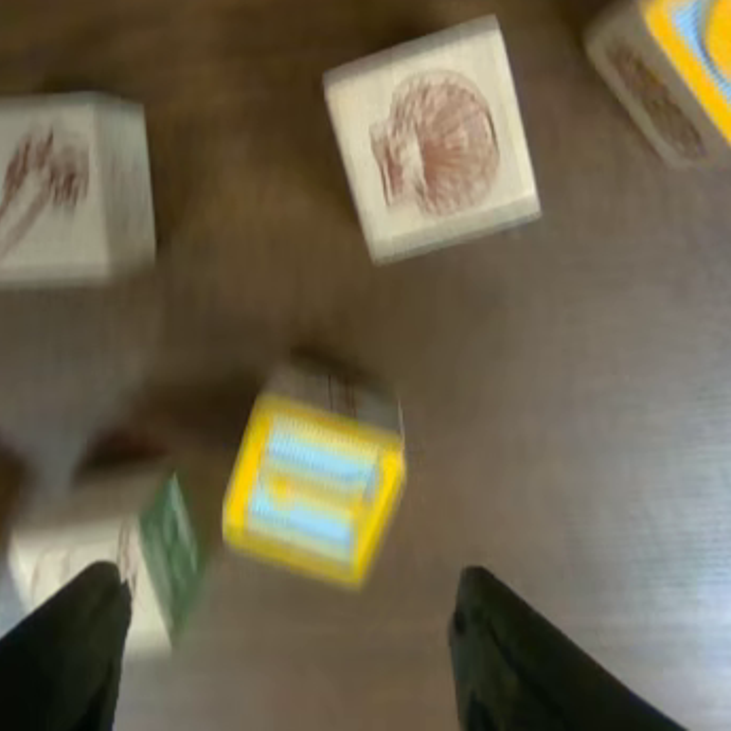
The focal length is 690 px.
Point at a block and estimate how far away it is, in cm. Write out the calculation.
Position in the image: (424, 109)
Opposite edges: (407, 45), (463, 238)
Span in the image = √((463 - 407)² + (238 - 45)²) = 201 px
True span ≈ 3.3 cm
Distance = focal length × true span / span in the image = 690 × 3.3 / 201 = 11.3 cm
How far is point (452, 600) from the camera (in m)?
0.169
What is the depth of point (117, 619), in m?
0.094
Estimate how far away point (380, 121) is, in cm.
11.5
